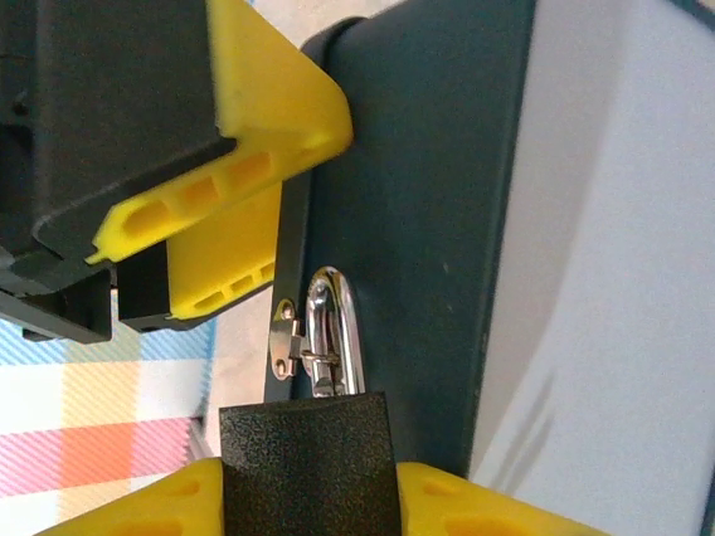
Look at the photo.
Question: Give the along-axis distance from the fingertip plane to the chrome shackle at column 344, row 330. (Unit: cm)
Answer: 2.6 centimetres

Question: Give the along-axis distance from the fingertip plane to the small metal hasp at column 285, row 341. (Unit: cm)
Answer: 3.8 centimetres

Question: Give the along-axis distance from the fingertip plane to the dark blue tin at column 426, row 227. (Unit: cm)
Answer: 2.6 centimetres

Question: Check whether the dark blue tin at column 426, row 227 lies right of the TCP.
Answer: Yes

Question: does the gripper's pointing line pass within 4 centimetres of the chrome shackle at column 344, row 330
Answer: Yes

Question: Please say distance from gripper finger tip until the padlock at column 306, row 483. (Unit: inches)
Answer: 0.4 inches

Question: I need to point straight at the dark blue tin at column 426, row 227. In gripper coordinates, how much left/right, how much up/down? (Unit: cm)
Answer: Right by 2.2 centimetres and up by 4.3 centimetres

